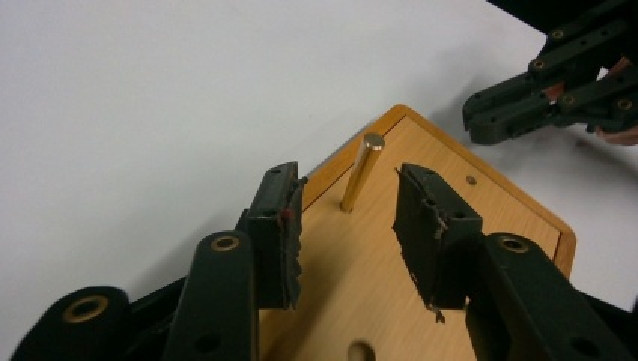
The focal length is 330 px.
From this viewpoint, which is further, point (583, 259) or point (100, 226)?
point (583, 259)

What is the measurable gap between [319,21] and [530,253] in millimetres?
246

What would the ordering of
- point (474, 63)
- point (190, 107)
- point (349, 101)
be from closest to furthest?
point (190, 107)
point (349, 101)
point (474, 63)

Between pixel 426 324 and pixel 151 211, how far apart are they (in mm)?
121

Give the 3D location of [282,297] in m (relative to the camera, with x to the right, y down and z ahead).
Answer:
(-0.009, 0.028, 0.078)

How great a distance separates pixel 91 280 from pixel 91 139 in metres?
0.069

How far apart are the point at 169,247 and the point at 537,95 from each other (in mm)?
200

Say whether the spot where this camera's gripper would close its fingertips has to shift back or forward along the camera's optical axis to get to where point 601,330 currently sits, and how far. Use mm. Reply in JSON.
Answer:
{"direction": "back", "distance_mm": 64}

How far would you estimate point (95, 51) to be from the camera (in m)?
0.182

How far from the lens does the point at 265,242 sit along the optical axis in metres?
0.074

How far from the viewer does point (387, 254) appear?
0.438ft

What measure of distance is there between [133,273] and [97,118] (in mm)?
83

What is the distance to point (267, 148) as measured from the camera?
17.5 cm

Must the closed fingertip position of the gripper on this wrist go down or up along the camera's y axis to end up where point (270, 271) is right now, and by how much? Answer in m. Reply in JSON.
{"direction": "down", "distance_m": 0.019}

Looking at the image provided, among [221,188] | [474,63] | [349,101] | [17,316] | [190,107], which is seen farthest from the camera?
[474,63]

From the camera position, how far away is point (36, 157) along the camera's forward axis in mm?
140

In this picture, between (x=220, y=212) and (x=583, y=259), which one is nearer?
(x=220, y=212)

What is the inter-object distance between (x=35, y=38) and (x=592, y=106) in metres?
0.298

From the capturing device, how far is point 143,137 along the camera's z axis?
0.159 meters

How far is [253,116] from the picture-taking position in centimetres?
18.5

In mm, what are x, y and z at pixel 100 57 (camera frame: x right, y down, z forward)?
(-122, -69, 181)

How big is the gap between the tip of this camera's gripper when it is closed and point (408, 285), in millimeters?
50

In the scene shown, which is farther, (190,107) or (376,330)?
(190,107)

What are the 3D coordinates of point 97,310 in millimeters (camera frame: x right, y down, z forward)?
(-37, 22, 54)

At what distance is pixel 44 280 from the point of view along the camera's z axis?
116 millimetres

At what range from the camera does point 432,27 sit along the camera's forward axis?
0.307m

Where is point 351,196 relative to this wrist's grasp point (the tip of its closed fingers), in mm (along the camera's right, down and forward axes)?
(3, 4, 20)
